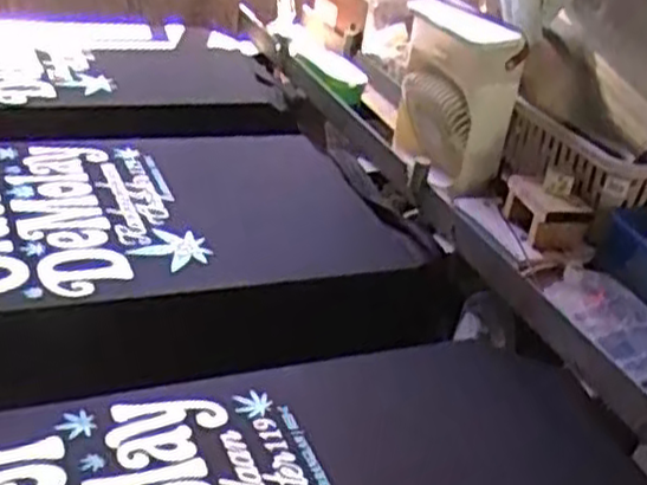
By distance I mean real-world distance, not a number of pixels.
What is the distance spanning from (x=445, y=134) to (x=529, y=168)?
6.19 inches

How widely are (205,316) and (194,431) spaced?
29.6 centimetres

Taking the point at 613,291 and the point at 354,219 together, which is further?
the point at 354,219

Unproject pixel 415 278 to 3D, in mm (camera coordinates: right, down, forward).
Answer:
(134, 53, 1272)

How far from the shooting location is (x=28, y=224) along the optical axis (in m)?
1.10

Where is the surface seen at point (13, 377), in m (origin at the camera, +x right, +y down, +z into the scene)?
(-0.391, 0.171, 1.127)

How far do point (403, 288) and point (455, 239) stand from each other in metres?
0.11

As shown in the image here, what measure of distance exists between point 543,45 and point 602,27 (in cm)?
15.7

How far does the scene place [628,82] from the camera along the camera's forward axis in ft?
3.82

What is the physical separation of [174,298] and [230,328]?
116 millimetres

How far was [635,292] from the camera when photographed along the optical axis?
45.63 inches

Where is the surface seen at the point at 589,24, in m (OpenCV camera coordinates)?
(0.386, -0.317, 1.257)

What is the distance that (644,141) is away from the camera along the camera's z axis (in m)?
1.17

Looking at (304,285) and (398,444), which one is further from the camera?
(304,285)

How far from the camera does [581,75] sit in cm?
134.8

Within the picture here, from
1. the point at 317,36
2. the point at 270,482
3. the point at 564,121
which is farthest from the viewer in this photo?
the point at 317,36

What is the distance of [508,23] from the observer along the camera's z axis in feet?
4.60

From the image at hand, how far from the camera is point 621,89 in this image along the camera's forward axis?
118.4cm

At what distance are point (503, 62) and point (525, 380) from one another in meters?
0.56

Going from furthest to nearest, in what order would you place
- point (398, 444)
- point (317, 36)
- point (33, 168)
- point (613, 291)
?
point (317, 36)
point (33, 168)
point (613, 291)
point (398, 444)

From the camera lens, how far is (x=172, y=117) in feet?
5.61

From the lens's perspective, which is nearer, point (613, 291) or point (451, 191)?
point (613, 291)

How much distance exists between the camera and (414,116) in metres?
1.53
